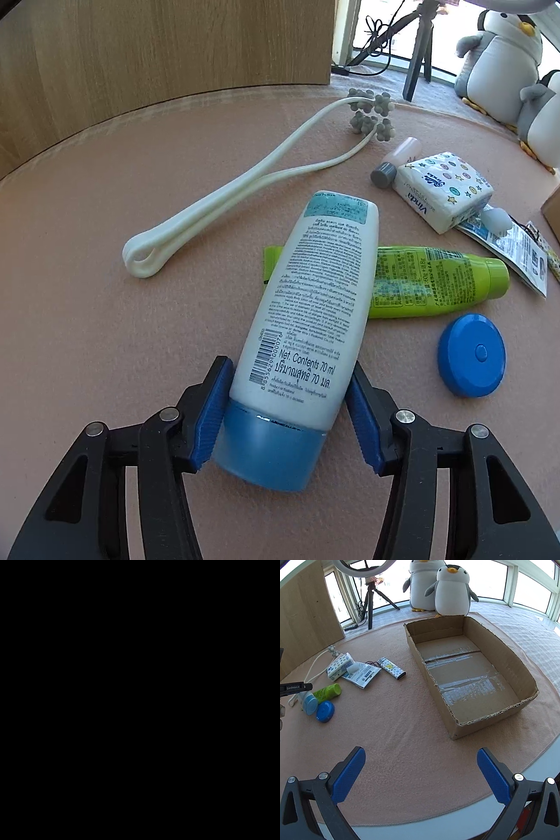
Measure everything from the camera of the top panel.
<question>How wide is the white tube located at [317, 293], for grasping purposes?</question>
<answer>roughly 5 cm</answer>
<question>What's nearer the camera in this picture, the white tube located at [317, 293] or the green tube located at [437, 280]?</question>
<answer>the white tube</answer>
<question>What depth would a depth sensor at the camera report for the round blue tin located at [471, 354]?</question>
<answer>roughly 12 cm</answer>
